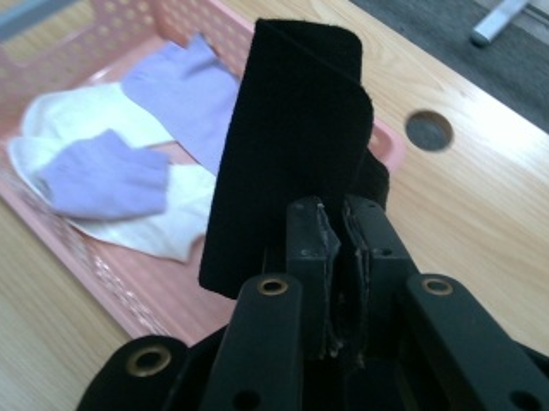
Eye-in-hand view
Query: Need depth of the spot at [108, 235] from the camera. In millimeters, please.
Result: 306 millimetres
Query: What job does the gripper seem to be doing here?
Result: It seems to be moving socks into or out of a basket.
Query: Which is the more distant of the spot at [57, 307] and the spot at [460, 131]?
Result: The spot at [460, 131]
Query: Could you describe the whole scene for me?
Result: A dark gripper holds a piece of black fabric that looks like a sock above a light wooden table. Behind it is a pink plastic basket with purple and white fabric items inside that look like socks. The table has a round hole in it, and a bit of dark floor with a metal leg shows in the top right corner.
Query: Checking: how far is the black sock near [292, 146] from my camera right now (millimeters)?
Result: 111 millimetres
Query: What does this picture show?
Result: It shows a gripper holding a black cloth item, probably a sock, next to a pink basket of purple and white ones on a wooden table.
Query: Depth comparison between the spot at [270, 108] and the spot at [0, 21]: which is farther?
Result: The spot at [0, 21]
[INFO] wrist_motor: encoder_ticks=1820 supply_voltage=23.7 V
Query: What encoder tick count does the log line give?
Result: 1820 ticks
